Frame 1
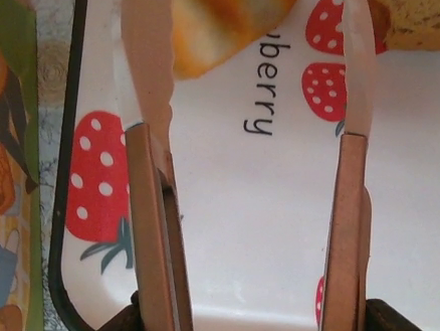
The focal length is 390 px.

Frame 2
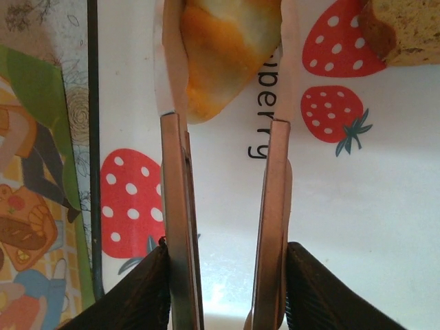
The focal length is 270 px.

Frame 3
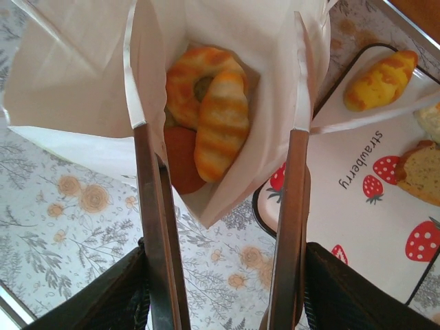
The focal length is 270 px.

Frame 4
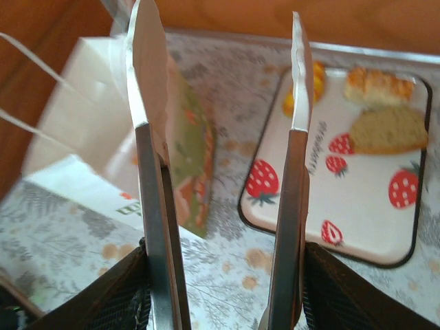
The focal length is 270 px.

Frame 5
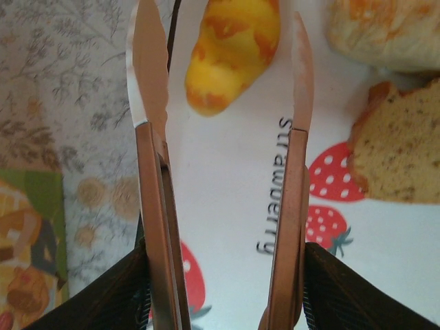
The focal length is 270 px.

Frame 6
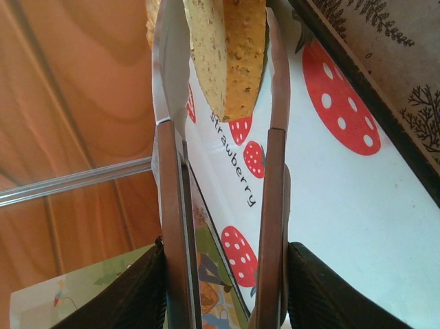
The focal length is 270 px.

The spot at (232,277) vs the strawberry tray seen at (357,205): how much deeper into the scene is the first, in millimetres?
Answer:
227 millimetres
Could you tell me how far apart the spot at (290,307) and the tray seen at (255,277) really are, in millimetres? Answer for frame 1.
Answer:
25 millimetres
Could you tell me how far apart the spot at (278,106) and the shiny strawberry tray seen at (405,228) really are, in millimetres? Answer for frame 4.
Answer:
303 millimetres
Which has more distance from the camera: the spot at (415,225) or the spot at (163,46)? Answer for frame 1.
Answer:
The spot at (415,225)
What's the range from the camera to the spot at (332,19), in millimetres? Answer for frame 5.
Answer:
191 millimetres
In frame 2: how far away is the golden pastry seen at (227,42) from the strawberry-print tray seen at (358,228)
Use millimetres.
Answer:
126 millimetres
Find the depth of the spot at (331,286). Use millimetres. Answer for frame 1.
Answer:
82 millimetres
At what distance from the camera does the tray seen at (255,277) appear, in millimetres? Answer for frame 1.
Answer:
211 millimetres
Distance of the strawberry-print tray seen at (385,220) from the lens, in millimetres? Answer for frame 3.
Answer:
397 millimetres
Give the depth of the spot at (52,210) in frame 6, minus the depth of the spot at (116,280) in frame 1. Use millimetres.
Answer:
606 millimetres
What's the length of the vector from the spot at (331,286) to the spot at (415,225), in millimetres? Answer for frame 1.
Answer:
150 millimetres
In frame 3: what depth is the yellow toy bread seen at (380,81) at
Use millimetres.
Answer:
387 millimetres
